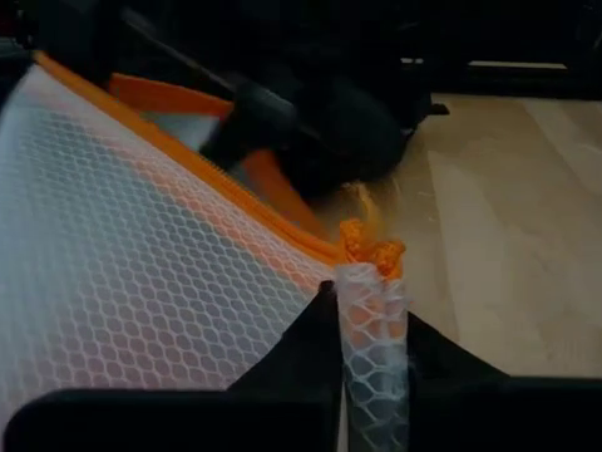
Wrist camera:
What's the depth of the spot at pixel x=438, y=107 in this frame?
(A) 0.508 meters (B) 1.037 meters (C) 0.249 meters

(A)

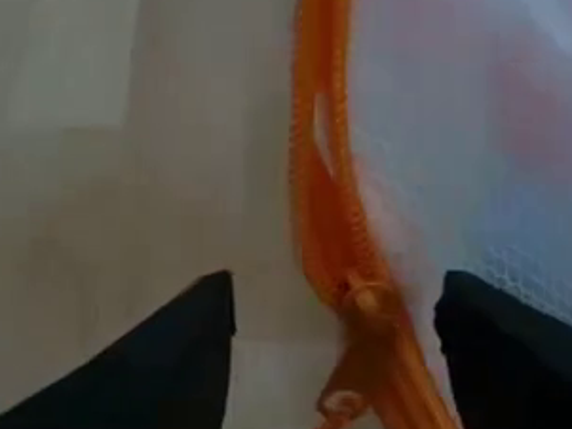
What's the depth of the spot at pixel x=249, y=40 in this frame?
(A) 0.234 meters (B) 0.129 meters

(A)

